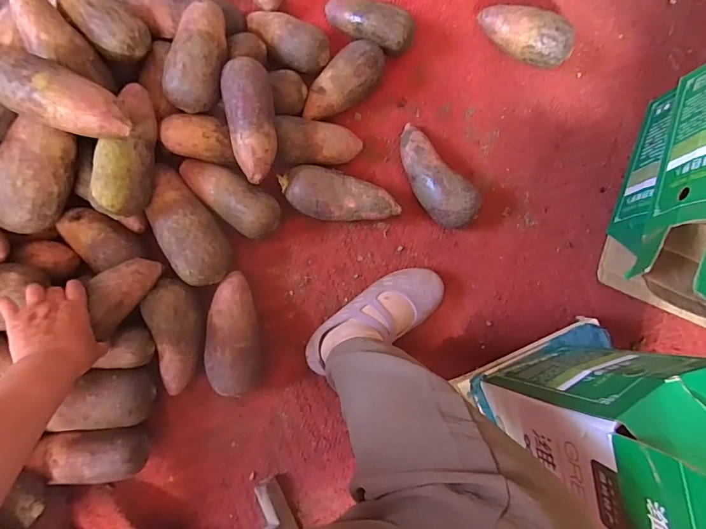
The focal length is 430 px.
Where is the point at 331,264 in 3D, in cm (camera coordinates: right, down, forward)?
(-3.5, -0.1, 68.4)

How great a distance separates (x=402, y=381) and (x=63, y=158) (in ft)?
1.63

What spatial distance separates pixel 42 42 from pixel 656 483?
75.5 cm

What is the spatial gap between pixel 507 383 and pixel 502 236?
27.5 centimetres

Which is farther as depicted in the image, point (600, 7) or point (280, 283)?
point (600, 7)

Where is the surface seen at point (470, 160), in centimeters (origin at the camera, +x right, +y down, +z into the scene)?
(20.2, -17.9, 73.7)

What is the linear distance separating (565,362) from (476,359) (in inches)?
7.76

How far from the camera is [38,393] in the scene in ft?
1.21

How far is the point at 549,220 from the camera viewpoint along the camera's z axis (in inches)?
28.96

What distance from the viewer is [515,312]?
0.71 m

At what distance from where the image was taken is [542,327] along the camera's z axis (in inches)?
28.24

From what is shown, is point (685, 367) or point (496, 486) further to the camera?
point (685, 367)

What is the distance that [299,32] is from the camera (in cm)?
62.4

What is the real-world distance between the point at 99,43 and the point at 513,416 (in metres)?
0.70

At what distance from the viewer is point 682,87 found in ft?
1.99

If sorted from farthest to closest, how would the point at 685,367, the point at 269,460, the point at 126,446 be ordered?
the point at 269,460, the point at 126,446, the point at 685,367

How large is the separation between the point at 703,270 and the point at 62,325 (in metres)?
0.72

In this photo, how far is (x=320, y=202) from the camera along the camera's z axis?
63.5 cm

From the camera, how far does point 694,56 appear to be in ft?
2.47

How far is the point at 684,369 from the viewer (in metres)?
0.37

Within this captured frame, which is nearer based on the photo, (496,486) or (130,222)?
(496,486)

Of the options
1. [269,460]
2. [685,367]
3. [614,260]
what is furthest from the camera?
[614,260]

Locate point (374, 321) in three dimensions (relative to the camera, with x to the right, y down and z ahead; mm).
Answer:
(31, 81, 609)
